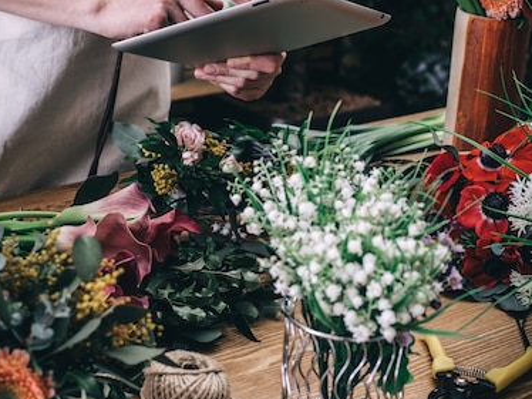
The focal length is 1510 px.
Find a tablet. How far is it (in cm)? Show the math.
Location: (258, 29)
Edges: (113, 46), (389, 14)
Size in pixels = √((389 - 113)² + (46 - 14)²) = 278 px
Physical size ≈ 26.4 cm
Depth = focal length · physical size / size in pixels = 1510 · 26.4 / 278 = 143.4 cm
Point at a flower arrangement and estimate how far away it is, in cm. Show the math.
Location: (347, 238)
Edges: (265, 161), (424, 321)
Size in pixels = √((424 - 265)² + (321 - 161)²) = 226 px
Physical size ≈ 16.6 cm
Depth = focal length · physical size / size in pixels = 1510 · 16.6 / 226 = 110.9 cm
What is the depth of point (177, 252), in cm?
141.4
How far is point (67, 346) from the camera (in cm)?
106.4
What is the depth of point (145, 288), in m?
1.359
